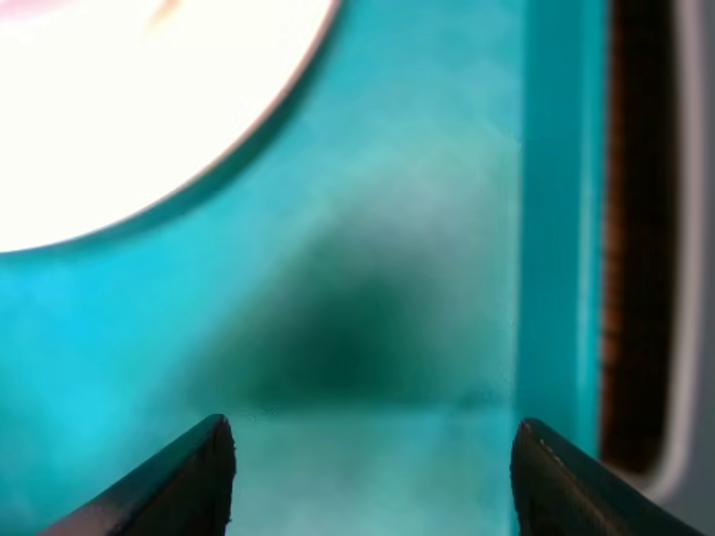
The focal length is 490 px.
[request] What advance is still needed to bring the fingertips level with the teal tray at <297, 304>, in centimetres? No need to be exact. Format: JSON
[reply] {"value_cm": 5}
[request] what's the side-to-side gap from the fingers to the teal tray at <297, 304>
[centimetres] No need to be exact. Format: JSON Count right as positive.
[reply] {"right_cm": -2}
